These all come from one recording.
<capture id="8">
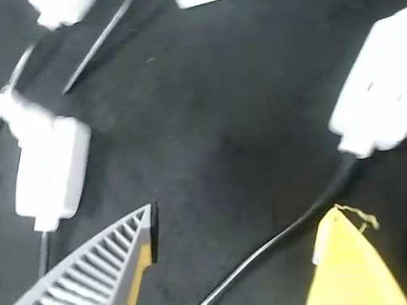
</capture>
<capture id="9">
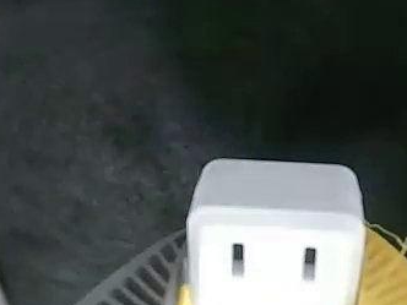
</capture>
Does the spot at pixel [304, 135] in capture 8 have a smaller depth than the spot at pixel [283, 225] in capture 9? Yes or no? no
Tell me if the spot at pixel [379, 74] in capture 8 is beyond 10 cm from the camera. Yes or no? yes
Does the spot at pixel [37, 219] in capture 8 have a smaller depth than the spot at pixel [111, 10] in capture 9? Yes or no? no
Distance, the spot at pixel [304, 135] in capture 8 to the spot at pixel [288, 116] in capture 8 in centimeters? 1.2
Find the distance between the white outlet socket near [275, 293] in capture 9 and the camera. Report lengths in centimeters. 11.0
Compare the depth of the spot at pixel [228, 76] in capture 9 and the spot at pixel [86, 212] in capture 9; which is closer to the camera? spot at pixel [228, 76] in capture 9
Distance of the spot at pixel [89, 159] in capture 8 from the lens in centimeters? 19.2
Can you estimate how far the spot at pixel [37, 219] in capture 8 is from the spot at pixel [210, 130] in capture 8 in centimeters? 9.7
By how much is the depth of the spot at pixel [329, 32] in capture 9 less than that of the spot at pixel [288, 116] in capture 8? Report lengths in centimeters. 6.0
